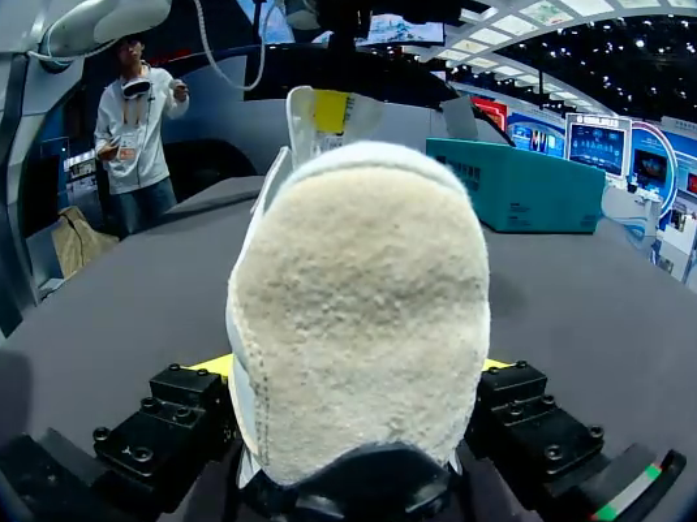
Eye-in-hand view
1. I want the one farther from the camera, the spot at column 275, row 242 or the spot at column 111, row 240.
the spot at column 111, row 240
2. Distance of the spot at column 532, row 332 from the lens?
7.0 inches
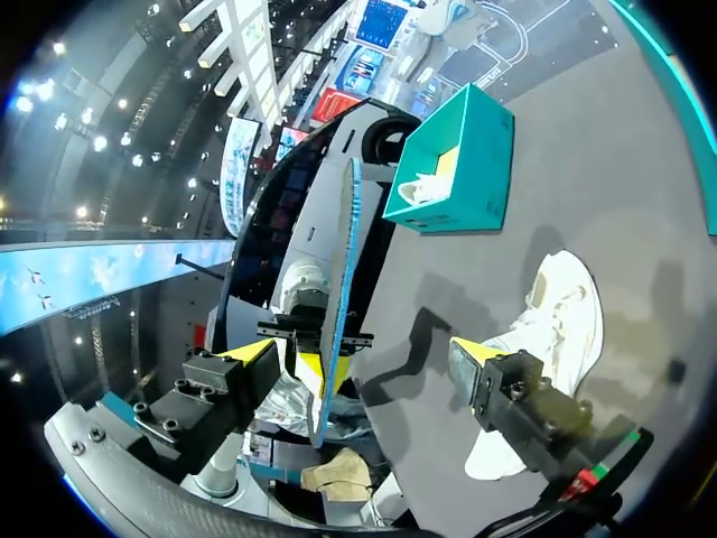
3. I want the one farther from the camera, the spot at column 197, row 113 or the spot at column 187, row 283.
the spot at column 187, row 283
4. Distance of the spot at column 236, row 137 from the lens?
224.2 inches
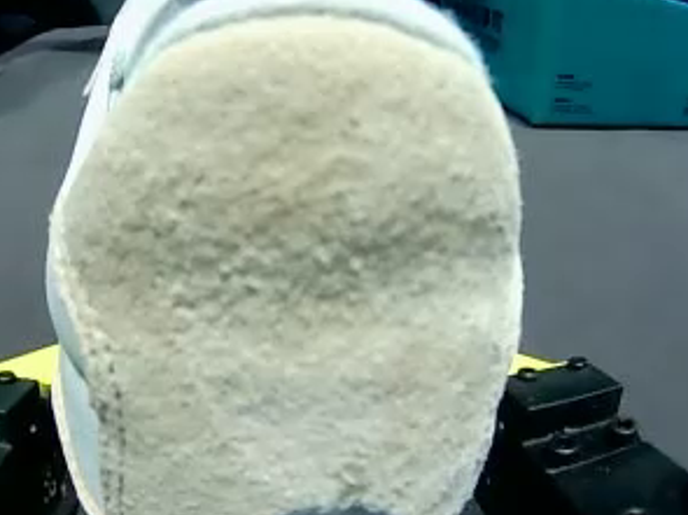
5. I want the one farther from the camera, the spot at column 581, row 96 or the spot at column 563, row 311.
the spot at column 581, row 96
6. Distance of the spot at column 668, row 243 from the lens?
10.1 inches
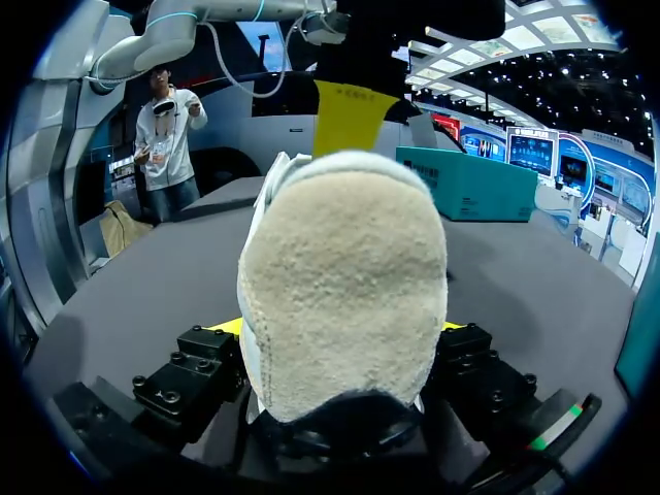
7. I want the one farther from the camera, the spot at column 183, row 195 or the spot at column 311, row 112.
the spot at column 311, row 112
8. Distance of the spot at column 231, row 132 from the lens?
85.6 inches
